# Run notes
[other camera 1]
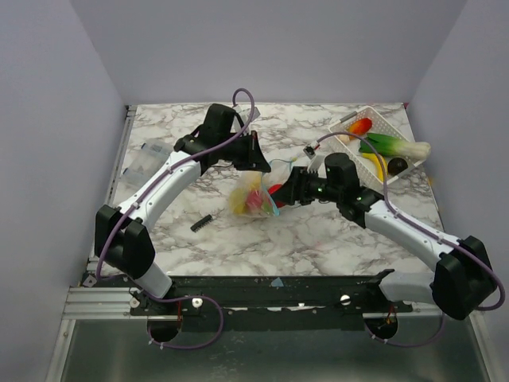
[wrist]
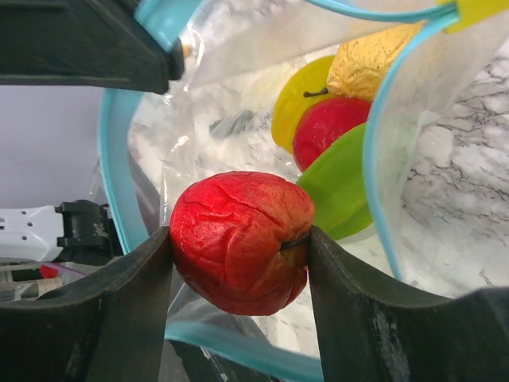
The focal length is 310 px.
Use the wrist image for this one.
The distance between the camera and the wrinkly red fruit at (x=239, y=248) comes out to 111 millimetres.
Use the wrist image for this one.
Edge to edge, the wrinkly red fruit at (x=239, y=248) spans 56 millimetres.
